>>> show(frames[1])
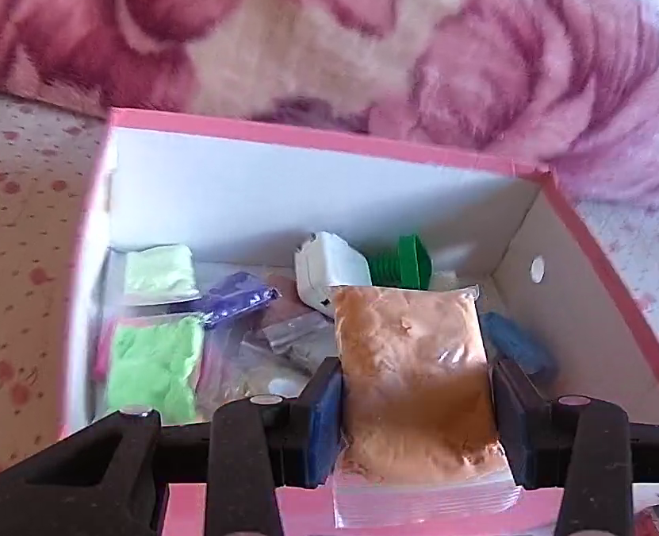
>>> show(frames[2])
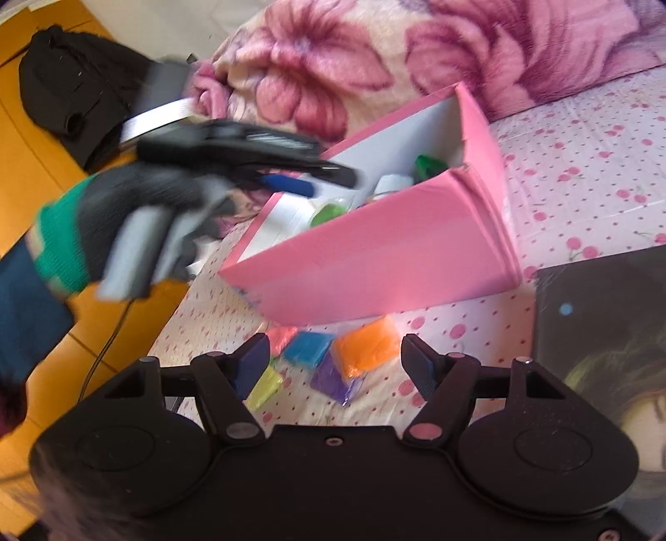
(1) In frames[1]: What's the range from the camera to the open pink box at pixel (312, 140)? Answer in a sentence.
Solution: That's 33.3cm.
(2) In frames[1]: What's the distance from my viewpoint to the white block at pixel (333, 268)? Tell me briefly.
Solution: 35.2cm from the camera.
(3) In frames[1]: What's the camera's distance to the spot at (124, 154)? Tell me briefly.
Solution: 31.6cm from the camera.
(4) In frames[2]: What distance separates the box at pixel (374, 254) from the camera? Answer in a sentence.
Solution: It's 22.3cm away.
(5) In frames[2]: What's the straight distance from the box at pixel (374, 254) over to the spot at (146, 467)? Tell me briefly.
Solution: ~20.0cm
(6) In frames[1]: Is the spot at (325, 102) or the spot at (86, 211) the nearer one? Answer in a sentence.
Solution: Pretty sure it's the spot at (86, 211).
